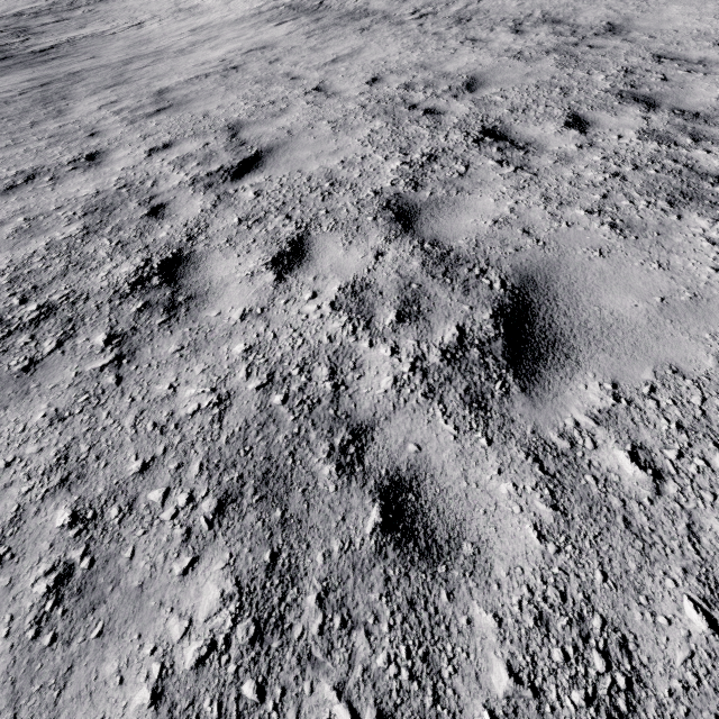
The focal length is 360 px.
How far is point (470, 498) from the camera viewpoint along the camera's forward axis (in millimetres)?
1612

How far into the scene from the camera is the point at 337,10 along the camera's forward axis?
13477 mm

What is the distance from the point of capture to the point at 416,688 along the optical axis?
1.21 m

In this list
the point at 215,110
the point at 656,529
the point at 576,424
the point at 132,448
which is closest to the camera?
the point at 656,529

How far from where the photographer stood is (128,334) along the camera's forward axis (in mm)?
2574

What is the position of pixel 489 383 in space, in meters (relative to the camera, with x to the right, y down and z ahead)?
(0.73, 0.14, 2.01)

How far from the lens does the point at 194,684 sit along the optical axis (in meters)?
1.25

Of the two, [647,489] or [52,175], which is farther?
[52,175]

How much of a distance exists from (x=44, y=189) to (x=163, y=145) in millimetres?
1751

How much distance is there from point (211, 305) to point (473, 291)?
76.8 inches

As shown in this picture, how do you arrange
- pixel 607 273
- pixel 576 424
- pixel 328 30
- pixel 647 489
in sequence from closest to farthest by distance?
pixel 647 489, pixel 576 424, pixel 607 273, pixel 328 30

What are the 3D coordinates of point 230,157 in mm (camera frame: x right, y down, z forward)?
(-1739, -2726, 4859)

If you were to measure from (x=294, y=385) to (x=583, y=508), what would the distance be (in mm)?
1550

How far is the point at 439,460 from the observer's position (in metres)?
1.75

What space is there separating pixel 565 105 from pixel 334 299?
4.81 m

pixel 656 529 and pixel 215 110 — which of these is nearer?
pixel 656 529

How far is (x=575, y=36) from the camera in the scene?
24.0 feet

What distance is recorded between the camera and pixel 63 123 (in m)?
7.08

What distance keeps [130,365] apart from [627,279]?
3396 millimetres

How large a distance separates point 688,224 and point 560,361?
1.96 m

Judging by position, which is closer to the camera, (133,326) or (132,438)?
(132,438)

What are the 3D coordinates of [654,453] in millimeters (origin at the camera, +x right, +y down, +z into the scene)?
(1365, 434, 1664)

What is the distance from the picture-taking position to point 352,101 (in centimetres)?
609
